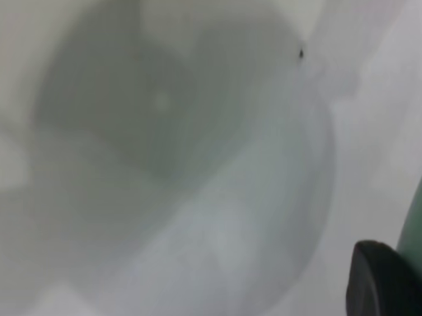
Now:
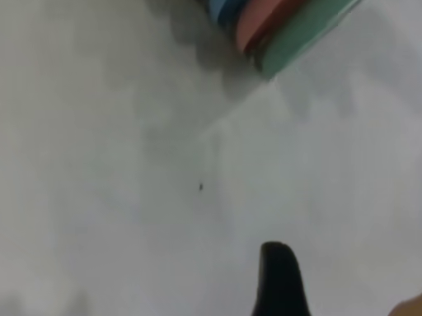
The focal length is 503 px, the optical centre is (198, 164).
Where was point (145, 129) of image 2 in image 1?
out of view
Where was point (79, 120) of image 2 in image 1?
out of view
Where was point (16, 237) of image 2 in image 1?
[31, 66]
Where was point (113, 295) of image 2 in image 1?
[169, 192]
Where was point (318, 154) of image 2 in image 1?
out of view
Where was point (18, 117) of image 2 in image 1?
out of view
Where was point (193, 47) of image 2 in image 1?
out of view
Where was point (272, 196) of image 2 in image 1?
[374, 83]
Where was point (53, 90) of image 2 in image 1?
out of view
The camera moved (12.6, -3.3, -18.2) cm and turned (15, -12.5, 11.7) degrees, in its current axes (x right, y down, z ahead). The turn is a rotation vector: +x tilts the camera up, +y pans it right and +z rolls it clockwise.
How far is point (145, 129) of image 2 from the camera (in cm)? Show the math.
Match in image 1: out of view, so can't triangulate
Depth ≈ 49.1 cm
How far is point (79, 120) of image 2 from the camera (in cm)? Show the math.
Match in image 1: out of view, so can't triangulate
Depth ≈ 46.6 cm
